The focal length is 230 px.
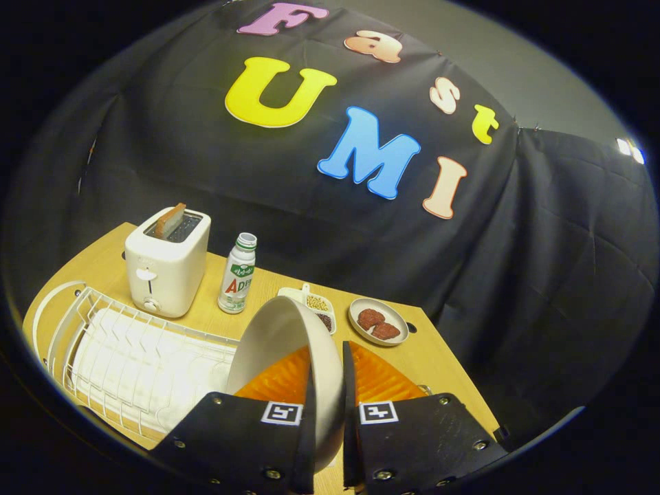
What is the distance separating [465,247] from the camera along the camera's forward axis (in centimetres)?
98.4

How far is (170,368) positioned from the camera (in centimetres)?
23.8

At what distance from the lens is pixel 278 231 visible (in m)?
0.767

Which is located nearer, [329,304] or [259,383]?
[259,383]

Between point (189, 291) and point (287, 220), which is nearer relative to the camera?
point (189, 291)

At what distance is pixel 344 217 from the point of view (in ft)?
2.657

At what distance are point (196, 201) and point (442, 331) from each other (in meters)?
1.270

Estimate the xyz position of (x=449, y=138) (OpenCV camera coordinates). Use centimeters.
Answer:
(50.7, -54.7, 76.4)

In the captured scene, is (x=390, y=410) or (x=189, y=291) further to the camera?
(x=189, y=291)

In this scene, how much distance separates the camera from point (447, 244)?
3.143 feet

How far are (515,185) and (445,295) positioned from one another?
0.788 metres

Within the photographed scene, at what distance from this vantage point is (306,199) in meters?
0.743

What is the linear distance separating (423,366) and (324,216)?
636mm

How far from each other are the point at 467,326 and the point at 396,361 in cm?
65.4

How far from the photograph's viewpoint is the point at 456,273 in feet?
3.383

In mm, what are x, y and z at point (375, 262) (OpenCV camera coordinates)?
(187, 70, 923)

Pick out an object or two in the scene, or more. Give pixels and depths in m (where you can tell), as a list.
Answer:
- white wire dish rack [130,350]
- white plate [281,343]
- wooden table [440,371]: 0.476 m
- small bottle [236,274]: 0.384 m
- white toaster [166,269]: 0.281 m

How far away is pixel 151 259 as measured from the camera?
26.4cm
